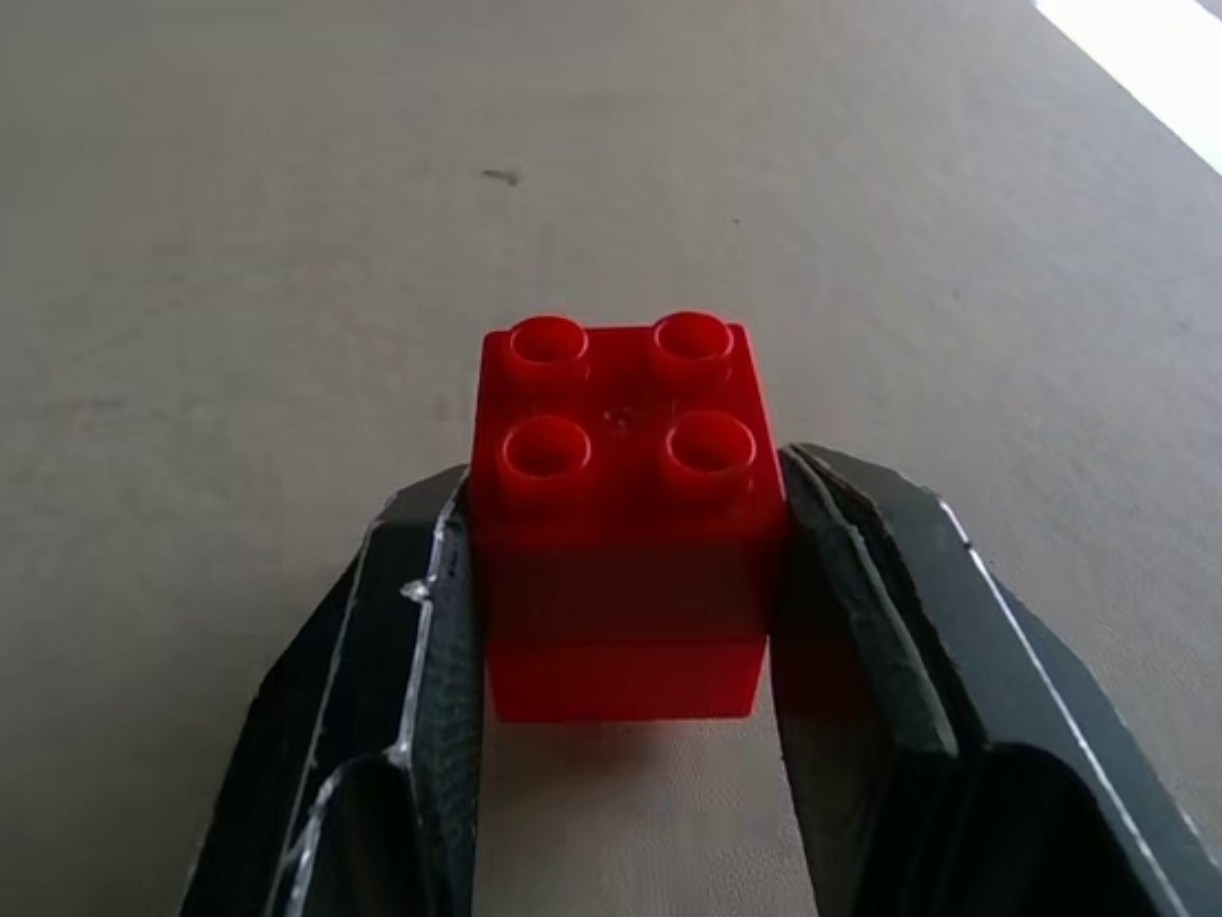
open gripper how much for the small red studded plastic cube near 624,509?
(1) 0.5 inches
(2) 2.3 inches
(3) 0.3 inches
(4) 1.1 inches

4

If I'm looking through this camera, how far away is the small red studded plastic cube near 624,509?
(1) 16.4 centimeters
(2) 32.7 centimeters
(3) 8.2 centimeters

3

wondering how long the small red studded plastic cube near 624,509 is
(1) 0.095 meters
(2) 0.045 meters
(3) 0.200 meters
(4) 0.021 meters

2

